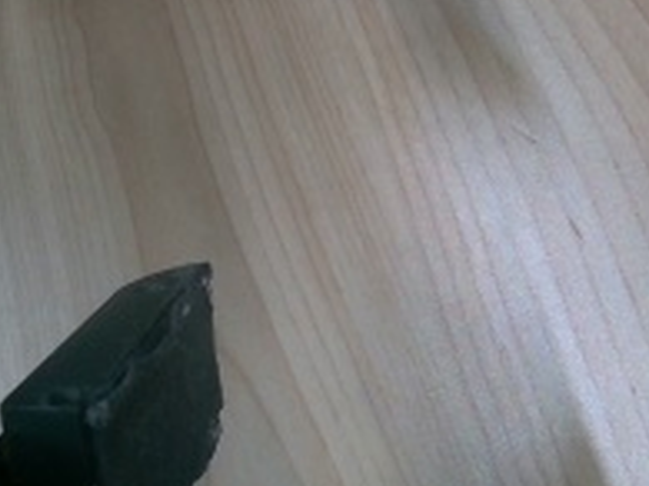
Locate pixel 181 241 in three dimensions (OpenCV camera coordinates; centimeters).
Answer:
(-3.1, 0.0, 16.3)

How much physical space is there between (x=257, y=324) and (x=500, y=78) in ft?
0.267

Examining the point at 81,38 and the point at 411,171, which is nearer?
the point at 411,171

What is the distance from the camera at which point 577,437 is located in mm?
135

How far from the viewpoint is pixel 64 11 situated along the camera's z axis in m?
0.194

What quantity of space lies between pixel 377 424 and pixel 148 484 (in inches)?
3.23

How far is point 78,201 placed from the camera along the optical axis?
17.0 centimetres

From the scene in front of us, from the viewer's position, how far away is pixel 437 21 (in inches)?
7.06

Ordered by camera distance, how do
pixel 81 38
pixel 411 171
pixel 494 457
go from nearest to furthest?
1. pixel 494 457
2. pixel 411 171
3. pixel 81 38

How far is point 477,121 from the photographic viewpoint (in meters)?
0.167

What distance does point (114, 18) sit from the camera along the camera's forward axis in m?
0.191

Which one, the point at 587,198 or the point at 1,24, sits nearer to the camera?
the point at 587,198

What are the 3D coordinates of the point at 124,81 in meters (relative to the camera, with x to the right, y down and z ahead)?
(-0.047, -0.039, 0.183)

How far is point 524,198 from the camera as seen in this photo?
15.7cm

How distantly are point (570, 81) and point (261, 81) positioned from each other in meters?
0.074

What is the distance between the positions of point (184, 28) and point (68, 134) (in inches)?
1.52

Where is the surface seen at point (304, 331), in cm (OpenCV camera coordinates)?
(-0.4, 1.8, 15.1)

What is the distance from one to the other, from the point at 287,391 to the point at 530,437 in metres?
0.049

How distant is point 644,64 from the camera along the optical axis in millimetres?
167

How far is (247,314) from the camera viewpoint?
155 mm

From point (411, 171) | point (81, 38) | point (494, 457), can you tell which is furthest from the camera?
point (81, 38)

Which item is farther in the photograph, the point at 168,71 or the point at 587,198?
the point at 168,71

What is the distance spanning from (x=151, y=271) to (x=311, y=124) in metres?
0.049
